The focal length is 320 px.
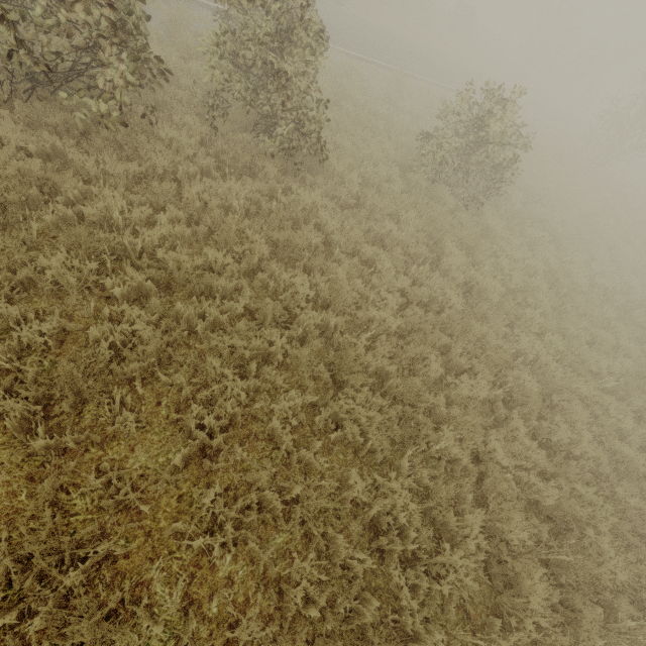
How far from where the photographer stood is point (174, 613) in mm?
2709

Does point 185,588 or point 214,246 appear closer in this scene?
point 185,588

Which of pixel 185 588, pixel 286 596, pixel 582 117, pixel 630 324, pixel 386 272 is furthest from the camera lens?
pixel 582 117

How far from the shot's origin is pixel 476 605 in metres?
3.94

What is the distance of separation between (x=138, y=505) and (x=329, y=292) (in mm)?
3732

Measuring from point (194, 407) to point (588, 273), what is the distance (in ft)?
39.5

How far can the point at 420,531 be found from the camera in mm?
3939

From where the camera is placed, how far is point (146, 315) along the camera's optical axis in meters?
4.28

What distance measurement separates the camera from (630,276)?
12375 millimetres

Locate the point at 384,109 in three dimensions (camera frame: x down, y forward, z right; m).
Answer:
(-7.59, 11.48, 2.17)

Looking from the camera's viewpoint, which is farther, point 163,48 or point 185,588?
point 163,48

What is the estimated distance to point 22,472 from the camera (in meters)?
3.03

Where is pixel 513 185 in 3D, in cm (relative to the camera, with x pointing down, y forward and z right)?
(-528, 1238, 729)

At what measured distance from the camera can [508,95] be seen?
2533 centimetres

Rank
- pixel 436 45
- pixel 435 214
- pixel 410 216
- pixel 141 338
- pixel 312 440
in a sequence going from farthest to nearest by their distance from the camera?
pixel 436 45 > pixel 435 214 > pixel 410 216 > pixel 312 440 > pixel 141 338

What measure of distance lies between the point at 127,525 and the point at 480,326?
646 centimetres

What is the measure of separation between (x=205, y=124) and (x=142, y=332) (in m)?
4.99

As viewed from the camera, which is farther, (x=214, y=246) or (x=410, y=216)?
(x=410, y=216)

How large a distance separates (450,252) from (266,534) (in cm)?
724

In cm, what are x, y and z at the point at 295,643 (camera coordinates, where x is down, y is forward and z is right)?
(308, 310, -27)

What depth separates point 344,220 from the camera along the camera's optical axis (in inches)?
286

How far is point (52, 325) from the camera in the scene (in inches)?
144
